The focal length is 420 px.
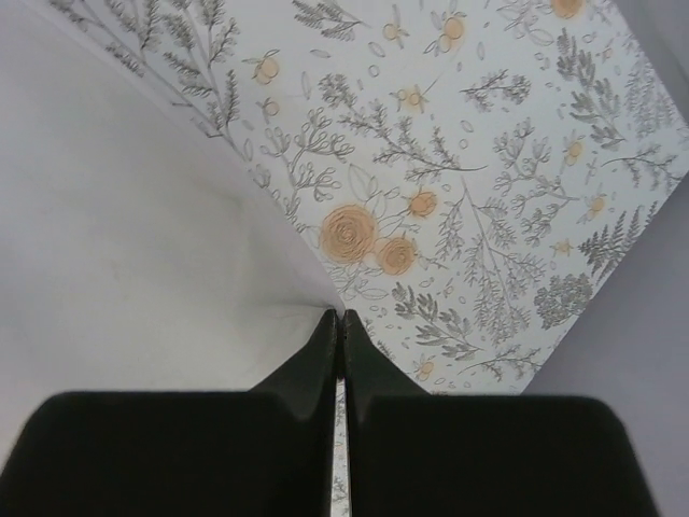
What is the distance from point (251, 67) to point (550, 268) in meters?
0.28

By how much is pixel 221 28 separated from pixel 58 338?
6.97 inches

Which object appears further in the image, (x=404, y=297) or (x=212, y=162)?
(x=404, y=297)

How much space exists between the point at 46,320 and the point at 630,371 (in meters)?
0.43

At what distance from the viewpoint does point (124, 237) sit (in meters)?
0.21

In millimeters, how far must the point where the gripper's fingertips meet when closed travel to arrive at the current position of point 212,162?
124

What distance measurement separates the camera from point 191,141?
0.22m

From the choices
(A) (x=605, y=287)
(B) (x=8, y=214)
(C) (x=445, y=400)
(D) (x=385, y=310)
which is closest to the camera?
(C) (x=445, y=400)

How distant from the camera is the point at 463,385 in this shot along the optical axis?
361 mm

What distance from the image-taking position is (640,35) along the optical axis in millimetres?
305

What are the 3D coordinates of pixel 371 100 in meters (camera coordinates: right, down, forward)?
(0.016, -0.096, 0.248)

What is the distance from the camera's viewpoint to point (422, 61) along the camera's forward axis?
0.25 metres

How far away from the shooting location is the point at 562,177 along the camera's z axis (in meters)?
0.32

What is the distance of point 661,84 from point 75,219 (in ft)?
1.36

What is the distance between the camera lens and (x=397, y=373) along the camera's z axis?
0.291 feet

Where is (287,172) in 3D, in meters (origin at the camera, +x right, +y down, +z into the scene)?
(-0.033, -0.052, 0.245)

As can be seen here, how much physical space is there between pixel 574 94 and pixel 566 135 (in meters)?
0.03

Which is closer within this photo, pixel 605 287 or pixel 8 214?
pixel 8 214

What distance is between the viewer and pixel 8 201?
0.640 feet

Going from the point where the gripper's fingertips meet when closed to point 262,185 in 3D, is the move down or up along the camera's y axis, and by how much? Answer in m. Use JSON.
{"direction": "up", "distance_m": 0.063}

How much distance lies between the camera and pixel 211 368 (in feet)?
0.78

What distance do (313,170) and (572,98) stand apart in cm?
19.8

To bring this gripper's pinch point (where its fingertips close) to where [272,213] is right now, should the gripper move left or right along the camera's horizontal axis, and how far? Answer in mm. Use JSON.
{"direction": "left", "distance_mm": 40}

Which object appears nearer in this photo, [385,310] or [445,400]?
[445,400]

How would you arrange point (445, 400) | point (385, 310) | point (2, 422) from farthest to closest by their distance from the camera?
point (385, 310), point (2, 422), point (445, 400)

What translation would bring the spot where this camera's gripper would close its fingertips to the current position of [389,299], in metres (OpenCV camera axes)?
(0.033, 0.007, 0.153)

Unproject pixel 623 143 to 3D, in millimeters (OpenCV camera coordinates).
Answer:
(222, -95, 332)
